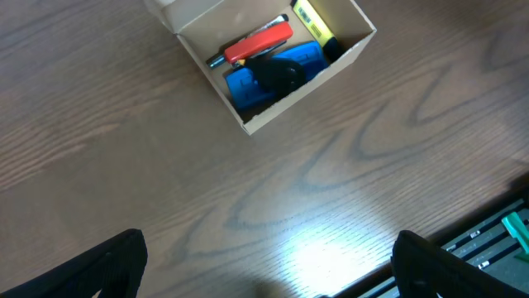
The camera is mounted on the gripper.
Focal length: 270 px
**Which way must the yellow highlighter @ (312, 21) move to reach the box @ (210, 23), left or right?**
left

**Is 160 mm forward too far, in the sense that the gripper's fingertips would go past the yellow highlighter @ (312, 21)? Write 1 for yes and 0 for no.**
0

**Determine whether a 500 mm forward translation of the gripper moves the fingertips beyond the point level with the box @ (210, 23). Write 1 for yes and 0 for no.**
1

